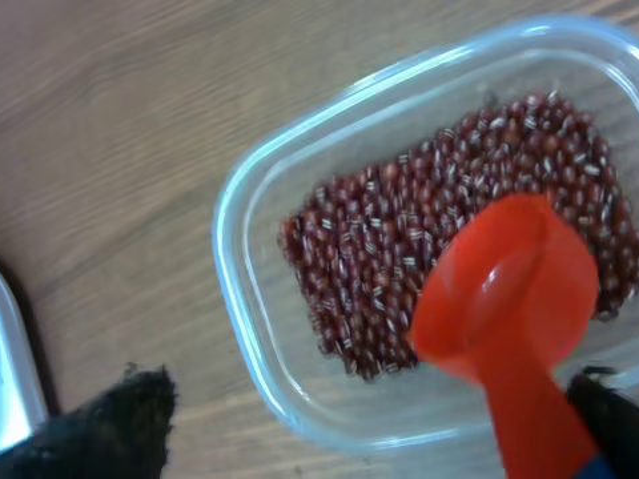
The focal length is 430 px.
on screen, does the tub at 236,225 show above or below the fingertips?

above

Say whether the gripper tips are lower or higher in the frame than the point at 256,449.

higher

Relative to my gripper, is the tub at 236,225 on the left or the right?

left

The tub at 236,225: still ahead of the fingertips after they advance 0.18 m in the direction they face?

nope

